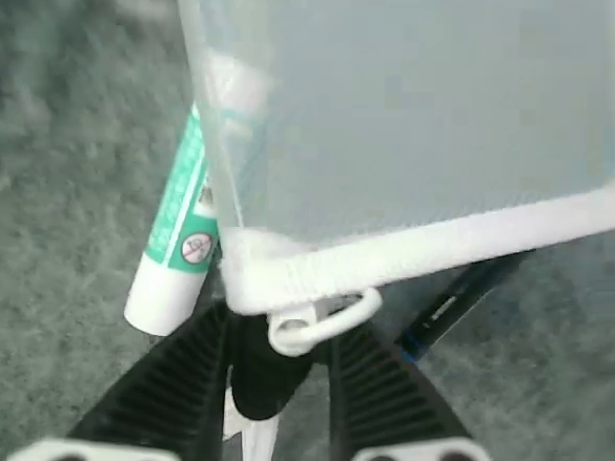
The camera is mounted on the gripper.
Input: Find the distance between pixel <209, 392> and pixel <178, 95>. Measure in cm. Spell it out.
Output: Nine centimetres.
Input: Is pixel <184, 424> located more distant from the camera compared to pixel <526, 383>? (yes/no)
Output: No.
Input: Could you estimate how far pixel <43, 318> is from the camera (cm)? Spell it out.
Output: Sixteen centimetres.
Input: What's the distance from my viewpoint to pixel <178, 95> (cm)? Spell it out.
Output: Fourteen centimetres.
